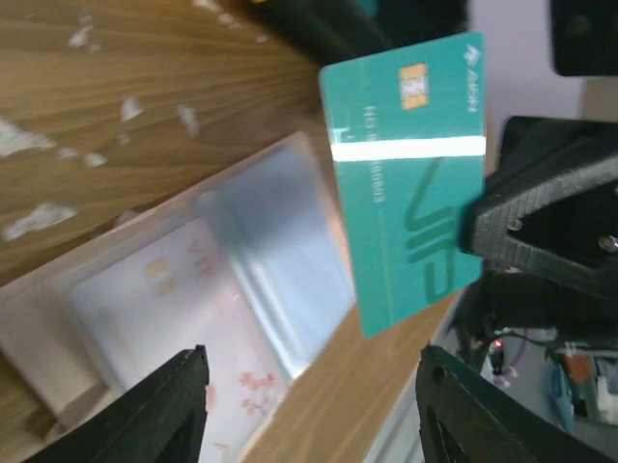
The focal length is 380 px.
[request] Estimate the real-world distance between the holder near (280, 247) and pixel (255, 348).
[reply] Approx. 51 mm
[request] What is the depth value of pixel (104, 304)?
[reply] Approx. 124 mm
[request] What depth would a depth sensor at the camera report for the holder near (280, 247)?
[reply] Approx. 189 mm
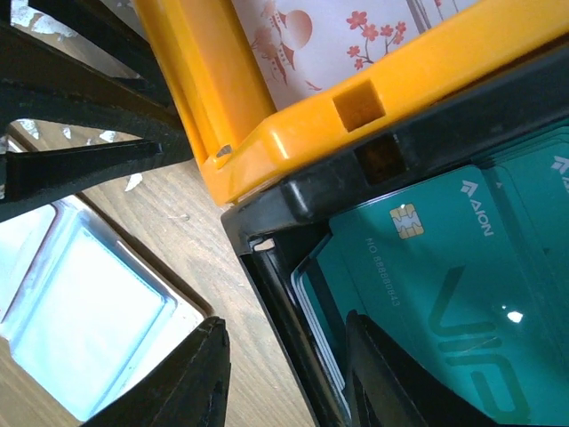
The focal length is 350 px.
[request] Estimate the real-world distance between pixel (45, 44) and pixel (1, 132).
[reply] Approx. 24 mm
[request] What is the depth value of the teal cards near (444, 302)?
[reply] Approx. 116 mm
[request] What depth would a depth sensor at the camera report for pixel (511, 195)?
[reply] Approx. 106 mm
